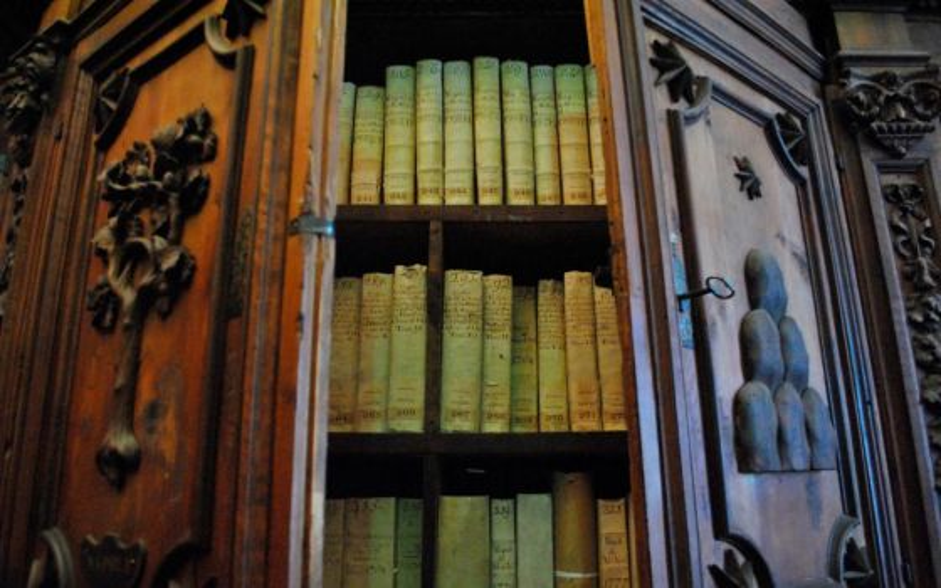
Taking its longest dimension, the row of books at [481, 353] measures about two feet.
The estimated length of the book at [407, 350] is one foot.
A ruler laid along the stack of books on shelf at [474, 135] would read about two feet.
